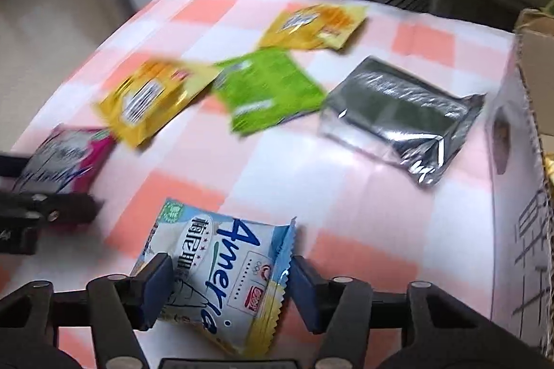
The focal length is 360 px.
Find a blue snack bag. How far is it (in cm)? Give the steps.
Pixel: (230, 264)
Edge pixels: (200, 328), (222, 214)
Size in pixels = sqrt((222 - 200)^2 + (328 - 214)^2) = 116 px
True size ≈ 5.2 cm
Distance from the camera = focal length * true size / size in pixels = 360 * 5.2 / 116 = 16.1 cm
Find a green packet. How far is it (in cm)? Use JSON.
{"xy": [262, 87], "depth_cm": 22.8}
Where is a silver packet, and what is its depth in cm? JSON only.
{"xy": [381, 111], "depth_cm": 17.7}
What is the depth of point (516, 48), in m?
0.125
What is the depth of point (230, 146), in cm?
22.2
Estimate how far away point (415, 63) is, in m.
0.237
